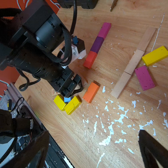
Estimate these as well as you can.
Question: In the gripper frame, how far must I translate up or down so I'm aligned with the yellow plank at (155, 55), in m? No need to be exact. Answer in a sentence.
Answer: The vertical component of the yellow plank at (155, 55)'s offset from the gripper axis, in the wrist image, is 0.03 meters up.

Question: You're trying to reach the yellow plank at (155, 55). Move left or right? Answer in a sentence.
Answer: Relative to my fingers, the yellow plank at (155, 55) is on my right.

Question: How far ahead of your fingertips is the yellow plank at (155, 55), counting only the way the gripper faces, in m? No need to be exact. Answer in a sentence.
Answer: Ignoring sideways offset, the yellow plank at (155, 55) is ahead of the fingertips along the gripper's pointing direction by 0.20 meters.

